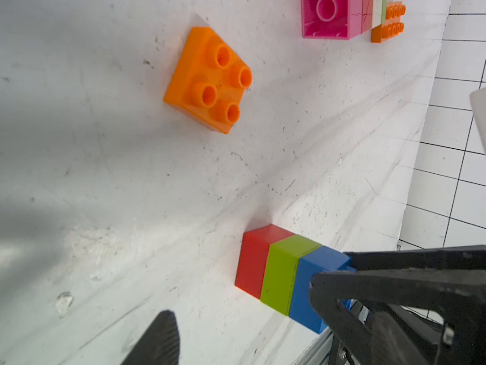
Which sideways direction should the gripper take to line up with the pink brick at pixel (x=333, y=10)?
Right.
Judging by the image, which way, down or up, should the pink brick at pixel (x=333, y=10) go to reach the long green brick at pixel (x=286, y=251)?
Down.
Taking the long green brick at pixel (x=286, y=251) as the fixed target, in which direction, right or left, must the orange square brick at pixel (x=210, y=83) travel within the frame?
Right.
